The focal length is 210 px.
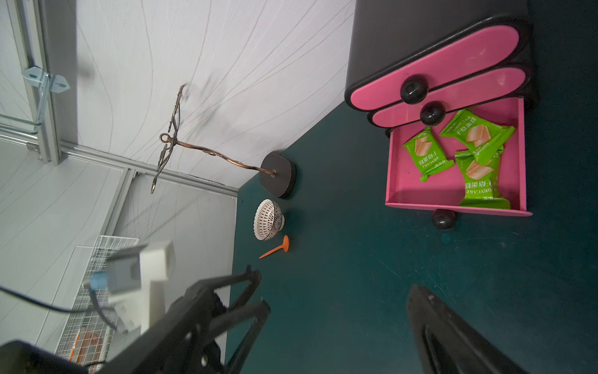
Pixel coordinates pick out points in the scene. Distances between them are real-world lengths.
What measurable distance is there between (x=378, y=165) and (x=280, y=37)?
33.1cm

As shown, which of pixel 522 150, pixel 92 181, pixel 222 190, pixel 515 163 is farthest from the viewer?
pixel 222 190

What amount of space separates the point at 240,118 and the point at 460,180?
556 mm

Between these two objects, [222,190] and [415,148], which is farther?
[222,190]

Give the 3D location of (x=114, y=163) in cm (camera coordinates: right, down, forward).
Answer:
(-62.7, -5.8, 68.9)

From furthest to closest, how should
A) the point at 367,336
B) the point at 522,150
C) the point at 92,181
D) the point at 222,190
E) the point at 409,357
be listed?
the point at 222,190 > the point at 92,181 > the point at 367,336 > the point at 409,357 > the point at 522,150

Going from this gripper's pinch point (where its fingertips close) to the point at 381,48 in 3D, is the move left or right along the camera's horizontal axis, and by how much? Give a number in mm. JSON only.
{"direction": "right", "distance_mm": 97}

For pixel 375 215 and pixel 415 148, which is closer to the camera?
pixel 415 148

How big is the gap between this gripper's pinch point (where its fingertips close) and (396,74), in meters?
0.256

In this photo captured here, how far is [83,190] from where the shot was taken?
63.2 cm

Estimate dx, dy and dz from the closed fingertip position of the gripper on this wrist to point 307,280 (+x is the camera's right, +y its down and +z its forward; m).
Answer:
(0.007, 0.165, 0.399)

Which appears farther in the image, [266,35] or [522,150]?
[266,35]

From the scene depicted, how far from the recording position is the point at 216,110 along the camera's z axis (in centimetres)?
59.4

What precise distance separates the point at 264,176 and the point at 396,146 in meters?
0.482

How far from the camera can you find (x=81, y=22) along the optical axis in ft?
1.284

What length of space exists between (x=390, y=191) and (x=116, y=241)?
738 millimetres

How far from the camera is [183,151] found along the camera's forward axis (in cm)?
72.2

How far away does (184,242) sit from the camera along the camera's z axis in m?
0.775

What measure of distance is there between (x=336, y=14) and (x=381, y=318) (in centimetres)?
54.1

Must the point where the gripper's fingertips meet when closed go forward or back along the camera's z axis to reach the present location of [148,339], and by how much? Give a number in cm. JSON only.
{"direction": "back", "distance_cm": 2.3}

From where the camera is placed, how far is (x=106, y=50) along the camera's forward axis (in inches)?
17.11

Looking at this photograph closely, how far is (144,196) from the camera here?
746 mm

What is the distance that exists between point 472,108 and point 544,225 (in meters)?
0.175

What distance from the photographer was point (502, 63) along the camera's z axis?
216 mm

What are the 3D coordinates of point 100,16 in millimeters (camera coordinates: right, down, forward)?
(-377, -285, 386)

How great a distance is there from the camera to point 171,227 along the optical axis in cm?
76.8

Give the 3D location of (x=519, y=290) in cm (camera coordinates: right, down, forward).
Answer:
(25.7, 12.0, 24.9)
